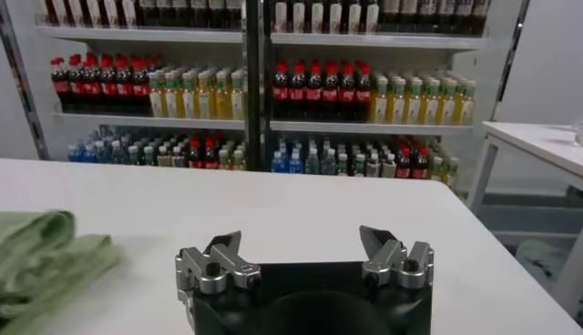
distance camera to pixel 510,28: 42.8 in
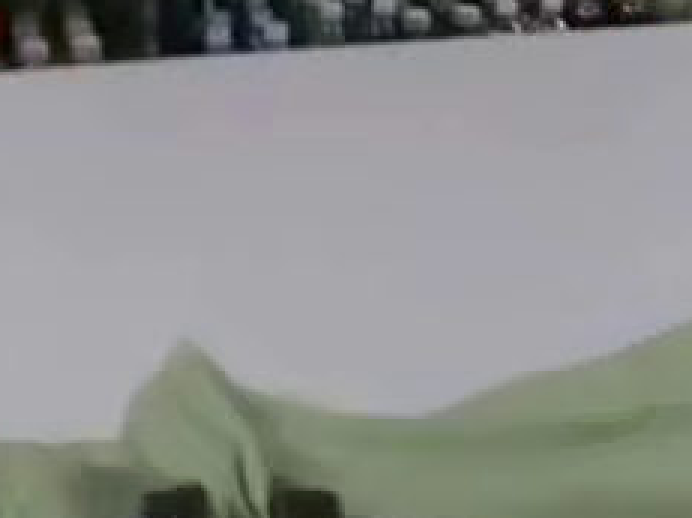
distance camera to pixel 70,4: 53.9 in
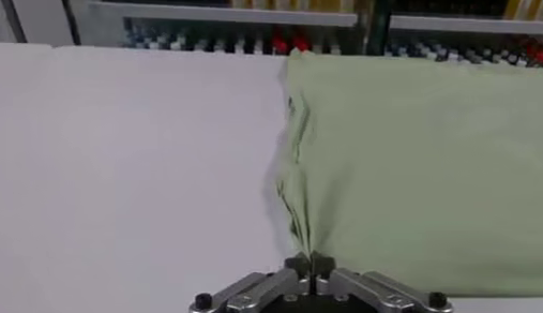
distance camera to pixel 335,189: 12.7 in
